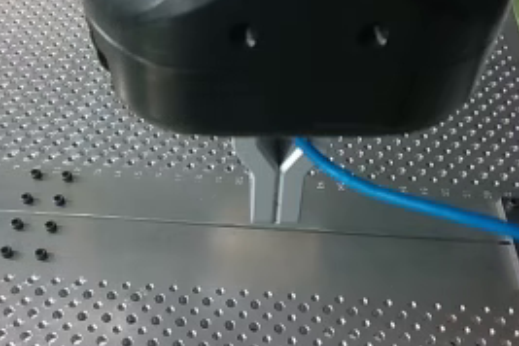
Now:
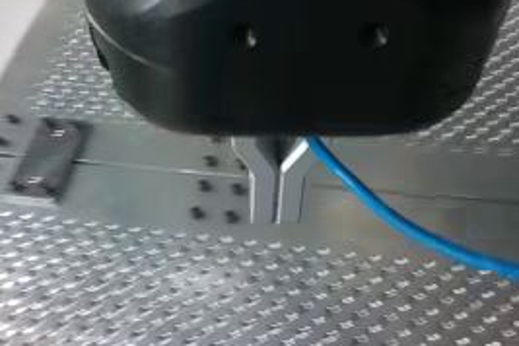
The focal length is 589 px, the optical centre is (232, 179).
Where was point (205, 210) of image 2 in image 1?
[15, 250]
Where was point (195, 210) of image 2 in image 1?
[4, 250]
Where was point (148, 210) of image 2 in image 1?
out of view
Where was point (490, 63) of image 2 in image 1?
hidden
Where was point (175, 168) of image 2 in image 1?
out of view
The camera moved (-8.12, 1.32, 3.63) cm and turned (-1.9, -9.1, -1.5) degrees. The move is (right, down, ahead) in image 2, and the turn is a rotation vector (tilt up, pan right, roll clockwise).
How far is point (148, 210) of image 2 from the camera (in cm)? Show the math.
Match in image 1: out of view, so can't triangulate
Depth by eye ~ 51.2 cm
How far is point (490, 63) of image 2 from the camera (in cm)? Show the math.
Match in image 1: hidden, so can't triangulate
Depth by eye ~ 59.8 cm
